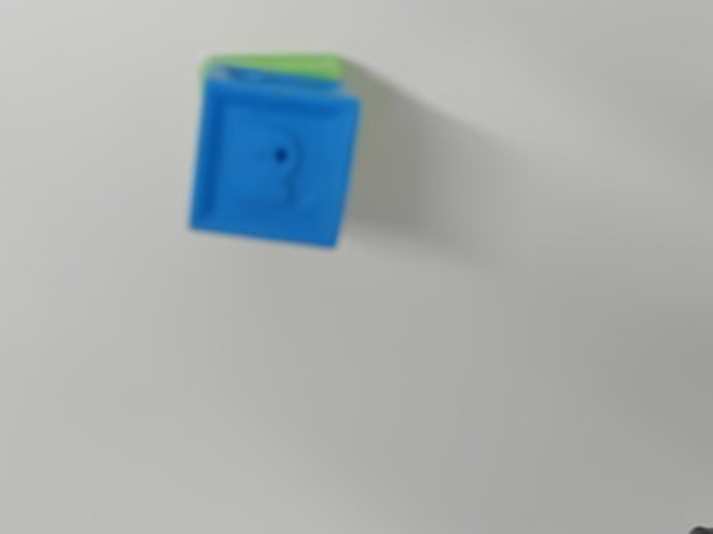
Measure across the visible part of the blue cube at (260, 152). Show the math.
True span ≈ 5.2 cm
Edge pixels: (201, 144), (349, 165)
Span in pixels = √((349 - 201)² + (165 - 144)²) = 149 px
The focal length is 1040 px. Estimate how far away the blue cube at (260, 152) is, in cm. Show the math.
Distance from the camera = focal length × true span / span in pixels = 1040 × 5.2 / 149 = 36.3 cm
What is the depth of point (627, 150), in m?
0.457
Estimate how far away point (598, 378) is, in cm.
48.5
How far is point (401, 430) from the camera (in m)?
0.491
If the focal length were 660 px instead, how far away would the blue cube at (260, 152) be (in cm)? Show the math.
Distance from the camera = focal length × true span / span in pixels = 660 × 5.2 / 149 = 23.0 cm
